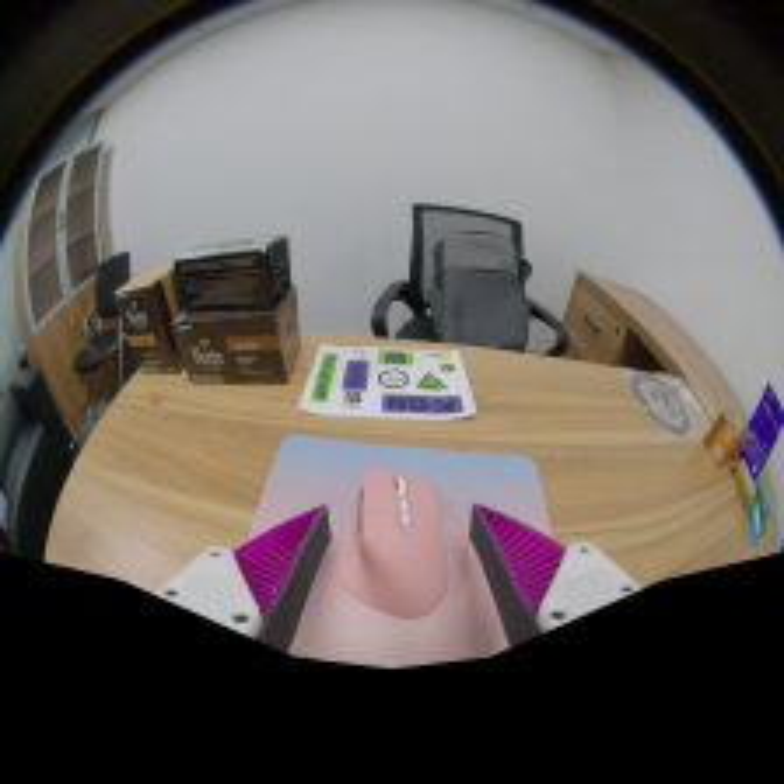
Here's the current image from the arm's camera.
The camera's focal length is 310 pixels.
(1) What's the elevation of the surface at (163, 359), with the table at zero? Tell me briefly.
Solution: Its height is 2.6 centimeters.
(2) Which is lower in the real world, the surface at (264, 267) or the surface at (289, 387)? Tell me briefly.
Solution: It's the surface at (289, 387).
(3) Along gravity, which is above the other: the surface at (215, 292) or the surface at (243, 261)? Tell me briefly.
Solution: It's the surface at (243, 261).
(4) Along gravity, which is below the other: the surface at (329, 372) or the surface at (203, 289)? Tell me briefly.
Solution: It's the surface at (329, 372).
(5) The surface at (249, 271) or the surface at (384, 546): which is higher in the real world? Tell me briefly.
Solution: The surface at (249, 271) is higher.
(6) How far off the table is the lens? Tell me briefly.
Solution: It's 24.2 centimeters up.
